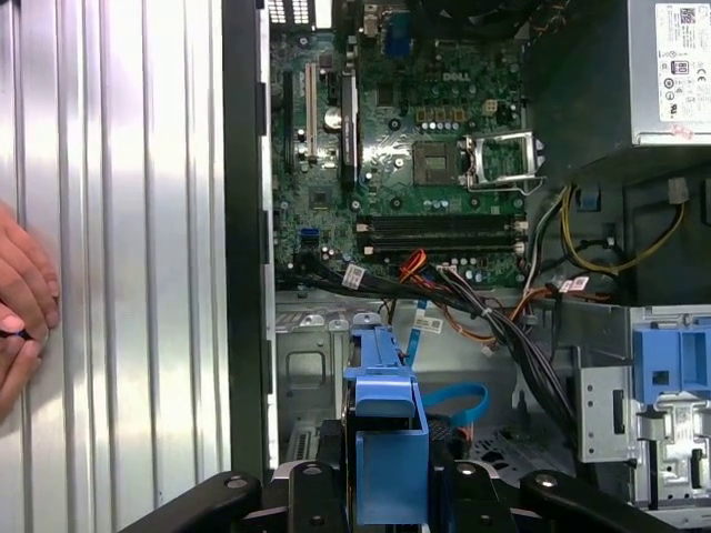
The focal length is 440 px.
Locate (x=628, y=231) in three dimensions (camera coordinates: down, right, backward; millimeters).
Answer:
(-40, 274, -434)

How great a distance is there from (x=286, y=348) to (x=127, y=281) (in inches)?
6.49

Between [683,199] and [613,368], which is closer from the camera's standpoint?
[613,368]

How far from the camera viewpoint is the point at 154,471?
16.54 inches

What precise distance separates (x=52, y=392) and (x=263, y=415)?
28.4 cm

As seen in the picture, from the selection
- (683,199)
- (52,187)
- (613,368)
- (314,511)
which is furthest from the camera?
(52,187)

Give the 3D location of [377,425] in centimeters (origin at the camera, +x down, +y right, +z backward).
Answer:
(4.5, 0.7, -12.9)

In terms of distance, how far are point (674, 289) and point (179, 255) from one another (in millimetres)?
447

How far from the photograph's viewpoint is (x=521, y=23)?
36.6 cm

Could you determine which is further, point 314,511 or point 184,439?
point 184,439

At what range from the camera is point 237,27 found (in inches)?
9.95

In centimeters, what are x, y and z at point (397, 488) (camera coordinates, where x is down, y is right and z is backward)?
(6.2, 1.3, -12.6)

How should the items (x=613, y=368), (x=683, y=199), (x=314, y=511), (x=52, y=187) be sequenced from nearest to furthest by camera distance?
(x=314, y=511)
(x=613, y=368)
(x=683, y=199)
(x=52, y=187)

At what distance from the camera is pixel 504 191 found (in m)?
0.418

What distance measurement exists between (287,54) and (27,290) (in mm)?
312

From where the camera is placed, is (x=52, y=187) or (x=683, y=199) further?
(x=52, y=187)

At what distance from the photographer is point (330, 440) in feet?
0.444

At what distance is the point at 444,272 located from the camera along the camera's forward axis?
0.391 metres

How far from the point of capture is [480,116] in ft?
1.385

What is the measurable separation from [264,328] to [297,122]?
0.739ft

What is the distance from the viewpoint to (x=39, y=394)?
414 mm

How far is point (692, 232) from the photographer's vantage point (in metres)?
0.354
